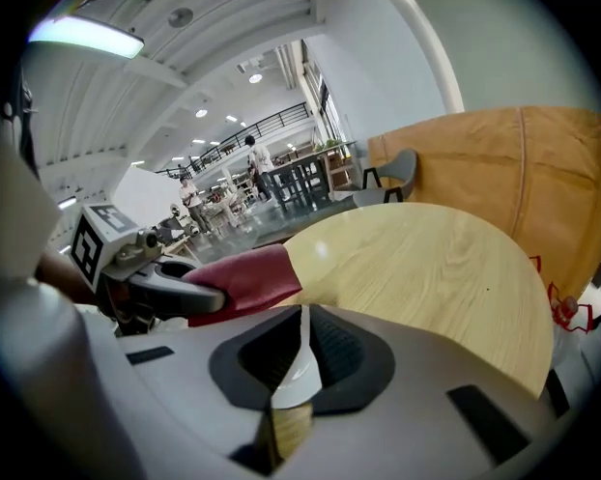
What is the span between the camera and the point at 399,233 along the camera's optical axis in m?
0.294

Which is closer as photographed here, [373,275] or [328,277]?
[373,275]

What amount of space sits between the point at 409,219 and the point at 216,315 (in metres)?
0.436

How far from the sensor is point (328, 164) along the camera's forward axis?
1.895 meters

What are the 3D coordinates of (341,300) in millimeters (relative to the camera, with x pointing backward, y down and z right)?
(-221, 99, 66)

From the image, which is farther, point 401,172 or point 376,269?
point 401,172

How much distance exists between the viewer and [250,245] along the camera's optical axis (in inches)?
84.47

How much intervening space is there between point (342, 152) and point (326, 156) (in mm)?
1344

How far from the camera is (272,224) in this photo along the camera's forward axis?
2526 millimetres

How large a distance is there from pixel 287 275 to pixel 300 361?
117mm

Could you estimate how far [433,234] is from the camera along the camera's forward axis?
0.245 m

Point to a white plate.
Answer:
(300, 381)

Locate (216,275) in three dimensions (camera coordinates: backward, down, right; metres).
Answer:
(-0.141, 0.039, -0.089)

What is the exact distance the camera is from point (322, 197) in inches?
103.82

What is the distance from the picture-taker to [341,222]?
0.440m

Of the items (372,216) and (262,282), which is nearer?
(262,282)

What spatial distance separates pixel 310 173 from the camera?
2.480m

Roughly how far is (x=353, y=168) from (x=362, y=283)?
2.245m
